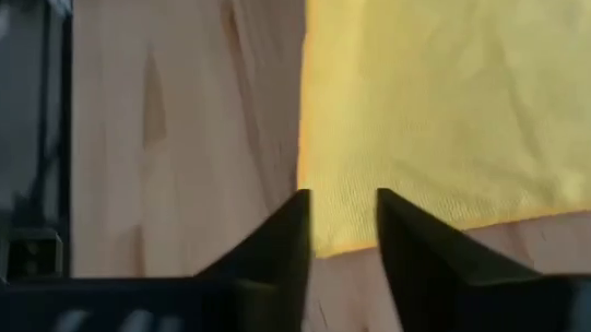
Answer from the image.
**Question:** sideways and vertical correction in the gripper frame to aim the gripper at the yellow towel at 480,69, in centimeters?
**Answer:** right: 9.4; up: 2.1

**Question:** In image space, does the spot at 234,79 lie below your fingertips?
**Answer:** no

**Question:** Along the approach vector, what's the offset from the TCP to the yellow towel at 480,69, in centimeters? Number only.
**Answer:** 12.9

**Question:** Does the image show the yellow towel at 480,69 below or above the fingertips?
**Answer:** above

